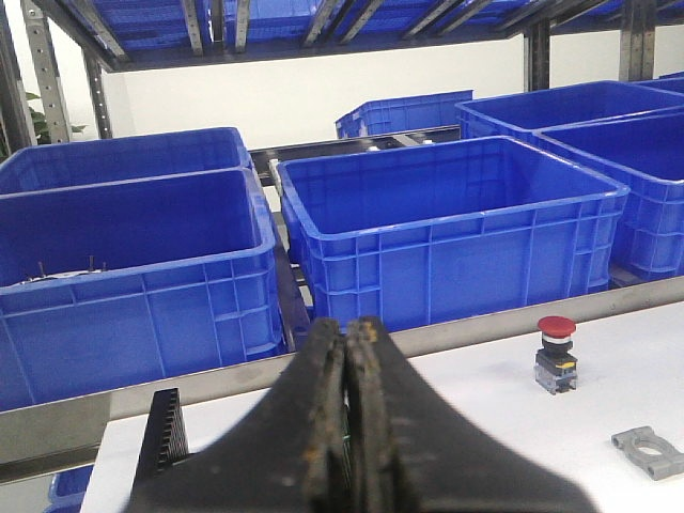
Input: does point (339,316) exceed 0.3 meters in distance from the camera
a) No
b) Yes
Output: b
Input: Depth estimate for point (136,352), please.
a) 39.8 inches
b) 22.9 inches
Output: b
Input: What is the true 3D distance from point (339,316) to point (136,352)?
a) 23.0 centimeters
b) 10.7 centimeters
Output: a
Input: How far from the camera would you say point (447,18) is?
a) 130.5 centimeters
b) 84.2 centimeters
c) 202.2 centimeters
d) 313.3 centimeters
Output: c
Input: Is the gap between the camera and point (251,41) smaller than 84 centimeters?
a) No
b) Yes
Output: a
